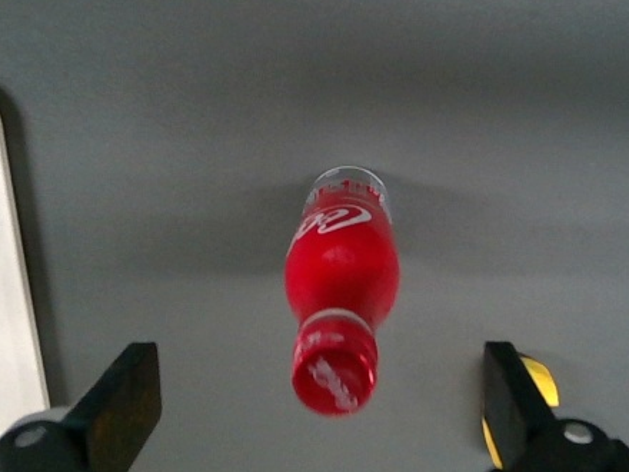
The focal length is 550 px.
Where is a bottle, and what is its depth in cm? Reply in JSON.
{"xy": [340, 259], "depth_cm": 21.2}
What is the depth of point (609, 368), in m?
0.37
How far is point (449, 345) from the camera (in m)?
0.37
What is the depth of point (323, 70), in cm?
32.7
